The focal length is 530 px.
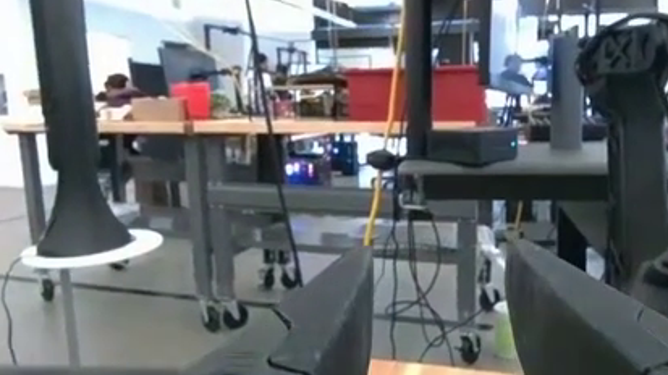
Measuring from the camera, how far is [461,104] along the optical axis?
5.804 ft

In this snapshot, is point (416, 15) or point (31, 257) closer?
point (416, 15)

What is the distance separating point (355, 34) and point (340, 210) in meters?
3.258

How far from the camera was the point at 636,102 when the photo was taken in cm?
41.9

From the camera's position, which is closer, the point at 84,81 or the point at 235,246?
the point at 84,81

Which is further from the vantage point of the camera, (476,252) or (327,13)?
(327,13)

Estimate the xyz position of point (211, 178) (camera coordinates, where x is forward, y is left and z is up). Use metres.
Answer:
(2.520, 0.565, 0.043)

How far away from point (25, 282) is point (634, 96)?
3670 mm

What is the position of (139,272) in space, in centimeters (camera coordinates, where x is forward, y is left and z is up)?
(349.4, 122.6, -54.1)

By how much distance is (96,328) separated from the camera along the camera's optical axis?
105.32 inches

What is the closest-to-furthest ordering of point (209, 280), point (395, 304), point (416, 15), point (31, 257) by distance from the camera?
1. point (416, 15)
2. point (31, 257)
3. point (395, 304)
4. point (209, 280)

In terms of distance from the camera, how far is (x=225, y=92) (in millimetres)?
2717

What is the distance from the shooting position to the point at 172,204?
136.07 inches

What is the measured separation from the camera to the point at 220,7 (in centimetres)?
531.3

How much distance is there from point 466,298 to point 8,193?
501.3 cm

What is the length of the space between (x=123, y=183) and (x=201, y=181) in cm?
129.0

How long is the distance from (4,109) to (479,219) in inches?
200.58

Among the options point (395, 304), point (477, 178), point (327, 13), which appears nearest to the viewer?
point (477, 178)

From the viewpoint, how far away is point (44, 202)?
3.275 meters

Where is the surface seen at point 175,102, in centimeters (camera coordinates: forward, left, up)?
(251.0, 72.6, 39.5)

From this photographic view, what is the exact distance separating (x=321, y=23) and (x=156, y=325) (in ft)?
11.522

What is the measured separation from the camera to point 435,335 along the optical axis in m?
2.260

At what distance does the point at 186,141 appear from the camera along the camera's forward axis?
2.488 meters
